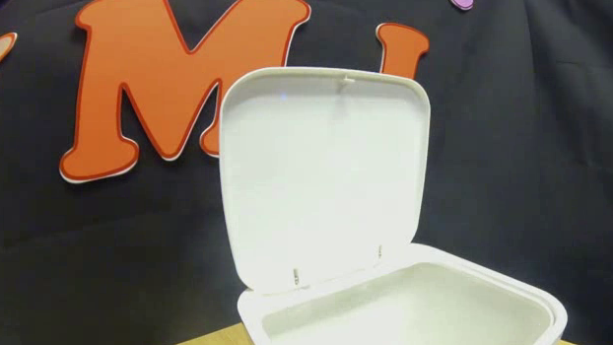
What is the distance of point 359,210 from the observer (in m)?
0.278

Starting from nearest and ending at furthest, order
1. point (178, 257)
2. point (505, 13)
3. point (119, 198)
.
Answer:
point (119, 198) < point (178, 257) < point (505, 13)

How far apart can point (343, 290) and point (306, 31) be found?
472 mm

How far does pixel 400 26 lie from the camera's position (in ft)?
2.027

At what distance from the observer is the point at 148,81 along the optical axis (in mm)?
390

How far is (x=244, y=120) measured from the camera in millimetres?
220

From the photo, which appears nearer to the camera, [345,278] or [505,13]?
[345,278]

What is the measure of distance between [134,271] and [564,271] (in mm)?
907

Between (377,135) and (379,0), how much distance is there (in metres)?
0.493

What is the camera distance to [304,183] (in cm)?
25.0

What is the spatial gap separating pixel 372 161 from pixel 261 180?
99mm

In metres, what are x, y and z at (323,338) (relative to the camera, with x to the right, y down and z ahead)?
(0.009, 0.171, 0.252)

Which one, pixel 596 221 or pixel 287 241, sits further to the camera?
pixel 596 221

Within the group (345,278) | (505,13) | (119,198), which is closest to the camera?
(345,278)

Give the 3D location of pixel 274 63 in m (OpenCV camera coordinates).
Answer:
(-0.060, -0.202, 0.490)

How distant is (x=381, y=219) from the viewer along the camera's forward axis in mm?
291

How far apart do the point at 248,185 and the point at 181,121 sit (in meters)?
0.265

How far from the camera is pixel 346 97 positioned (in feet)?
0.814

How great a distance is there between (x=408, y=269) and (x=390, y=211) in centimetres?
6.8

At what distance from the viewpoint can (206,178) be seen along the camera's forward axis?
0.477 metres

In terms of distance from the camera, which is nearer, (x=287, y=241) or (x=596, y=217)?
(x=287, y=241)

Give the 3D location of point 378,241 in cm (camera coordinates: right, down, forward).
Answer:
(7.0, 7.5, 29.4)

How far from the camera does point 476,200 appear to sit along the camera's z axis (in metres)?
0.737
